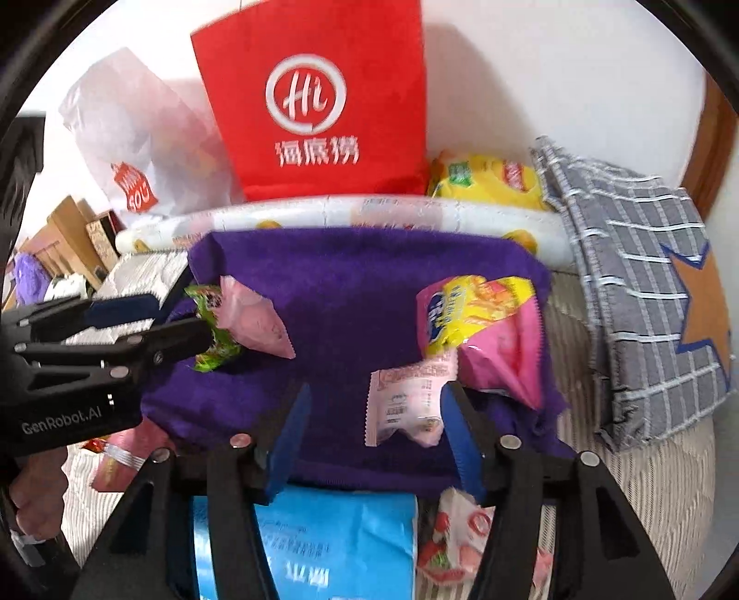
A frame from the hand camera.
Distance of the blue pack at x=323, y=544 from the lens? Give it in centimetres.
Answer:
9.5 centimetres
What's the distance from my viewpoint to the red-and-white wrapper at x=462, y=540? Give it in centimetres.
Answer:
9.1 centimetres
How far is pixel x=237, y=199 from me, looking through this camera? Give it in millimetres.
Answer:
340 millimetres
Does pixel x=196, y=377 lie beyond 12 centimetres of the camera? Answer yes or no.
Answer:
Yes
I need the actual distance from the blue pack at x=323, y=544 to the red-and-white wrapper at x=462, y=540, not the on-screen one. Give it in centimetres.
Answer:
6.1 centimetres
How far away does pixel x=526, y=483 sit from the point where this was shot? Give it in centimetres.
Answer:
5.5 centimetres
